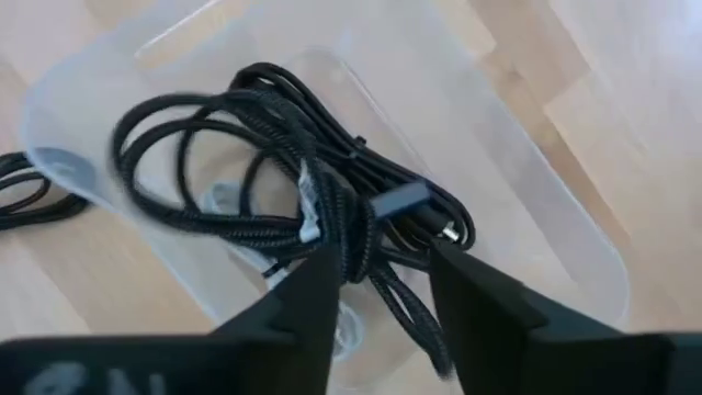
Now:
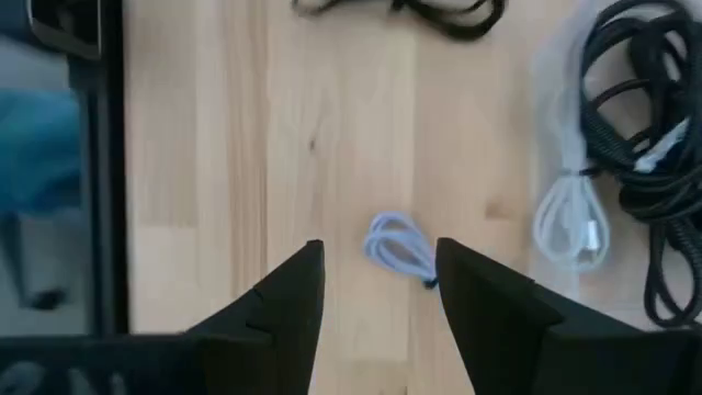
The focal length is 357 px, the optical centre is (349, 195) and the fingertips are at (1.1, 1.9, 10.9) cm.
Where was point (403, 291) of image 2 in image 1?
out of view
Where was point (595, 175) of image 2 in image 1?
[285, 266]
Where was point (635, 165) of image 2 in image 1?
[300, 238]
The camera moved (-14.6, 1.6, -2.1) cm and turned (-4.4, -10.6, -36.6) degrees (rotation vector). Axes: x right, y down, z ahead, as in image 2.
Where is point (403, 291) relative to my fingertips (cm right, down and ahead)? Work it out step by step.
Match in image 1: out of view, so can't triangulate
Depth by eye ≈ 22.8 cm
Right of the camera = (x - centre x) * depth / focal length = (403 - 349) * 22.8 / 357 = 3.4 cm
Down from the camera = (y - centre y) * depth / focal length = (291 - 195) * 22.8 / 357 = 6.1 cm
Offset = (right, down, depth) - fingertips = (3.4, 6.1, 22.8) - (1.1, 1.9, 10.9) = (2.3, 4.2, 11.9) cm
Is that point where the fingertips would close? no
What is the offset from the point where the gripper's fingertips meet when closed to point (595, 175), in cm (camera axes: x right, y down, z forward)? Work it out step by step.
Match in image 1: (285, 266)
Lens distortion: small
Corrected for the turn = (285, 266) rotated by (4.4, 10.6, 36.6) degrees = (327, 208)
Parallax in x = 327 - 595 = -268 px
Pixels from centre = 327 - 349 = -22 px
Depth = (focal length * move right - pixels from centre * move ahead) / parallax = (357 * (-14.6) - (-22) * (-2.1)) / (-268) = (-5212.2 - 46.2) / (-268) = -5258.4 / (-268) = 19.6 cm
Right of the camera ≈ 13.7 cm
Down from the camera ≈ -1.2 cm
Offset = (right, down, depth) - fingertips = (13.7, -1.2, 19.6) - (1.1, 1.9, 10.9) = (12.6, -3.1, 8.7) cm
Is that point where the fingertips would close? no
